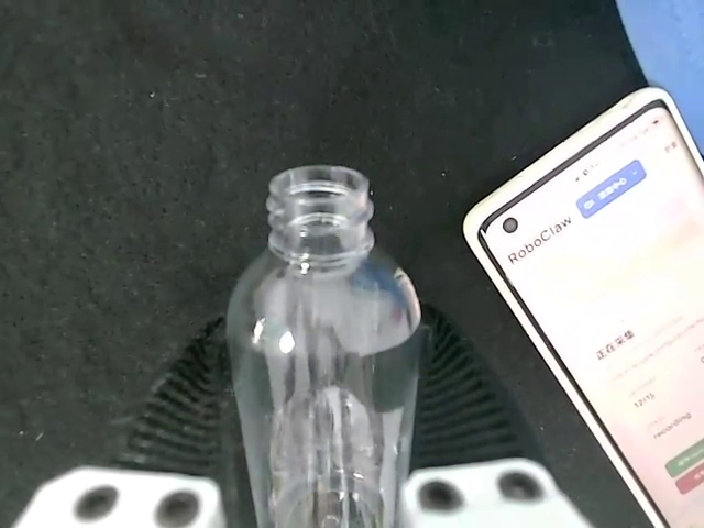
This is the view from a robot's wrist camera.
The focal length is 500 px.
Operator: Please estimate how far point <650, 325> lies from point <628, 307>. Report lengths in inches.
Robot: 0.4
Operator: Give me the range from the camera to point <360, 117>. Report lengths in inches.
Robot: 6.0
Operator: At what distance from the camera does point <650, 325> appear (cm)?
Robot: 17.0
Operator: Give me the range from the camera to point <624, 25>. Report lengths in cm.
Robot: 15.1
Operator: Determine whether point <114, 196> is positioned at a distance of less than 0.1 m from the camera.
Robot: no
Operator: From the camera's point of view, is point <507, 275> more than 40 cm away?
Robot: no
